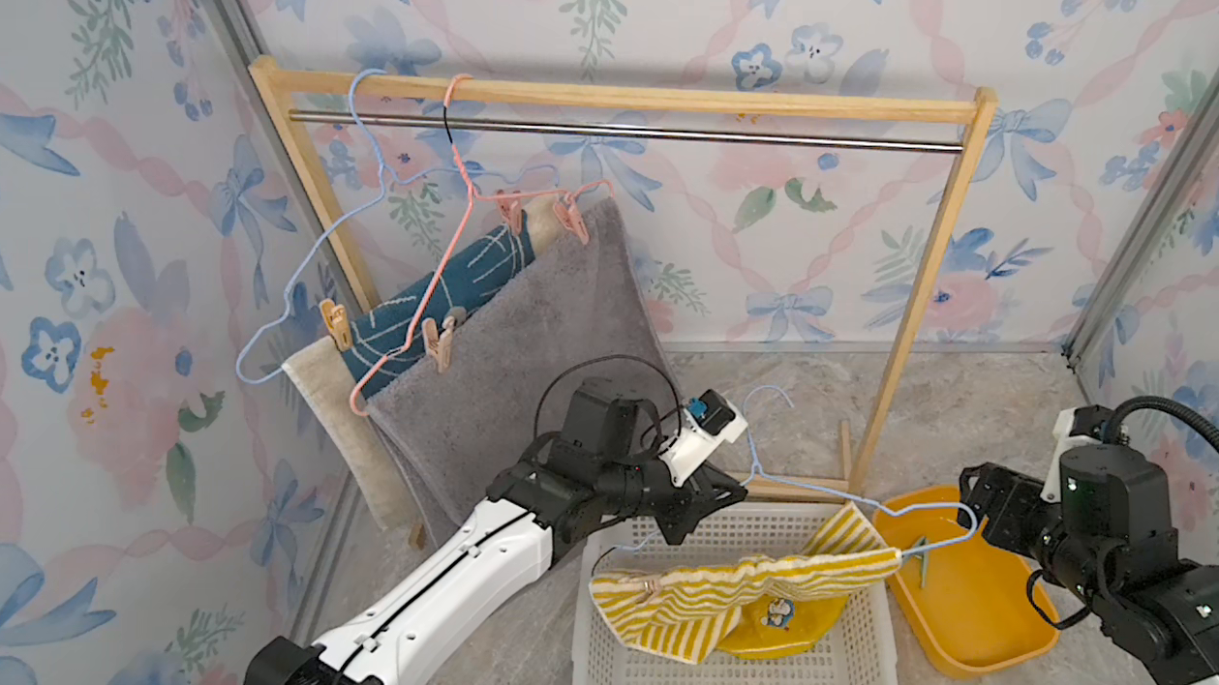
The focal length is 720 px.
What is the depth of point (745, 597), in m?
0.747
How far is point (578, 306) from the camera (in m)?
0.847
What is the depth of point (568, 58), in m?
0.901
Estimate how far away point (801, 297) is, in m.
1.192
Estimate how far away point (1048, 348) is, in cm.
126.0
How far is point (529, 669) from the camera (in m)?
0.890
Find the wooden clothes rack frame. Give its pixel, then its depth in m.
(273, 80), 0.603 m
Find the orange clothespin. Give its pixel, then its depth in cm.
(335, 316), 66.6 cm
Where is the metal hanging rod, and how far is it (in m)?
(322, 116), 0.632 m
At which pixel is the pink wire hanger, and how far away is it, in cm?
(411, 344), 65.5 cm
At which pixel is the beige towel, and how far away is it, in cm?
(324, 377), 71.3 cm
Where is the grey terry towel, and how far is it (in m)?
(577, 316), 0.850 m
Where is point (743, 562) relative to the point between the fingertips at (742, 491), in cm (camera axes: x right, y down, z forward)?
-0.3, 6.7, -4.9
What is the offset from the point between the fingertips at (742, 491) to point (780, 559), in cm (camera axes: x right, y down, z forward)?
3.4, 6.2, -6.3
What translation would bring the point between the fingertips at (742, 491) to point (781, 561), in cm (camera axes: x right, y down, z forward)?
3.5, 6.4, -6.4
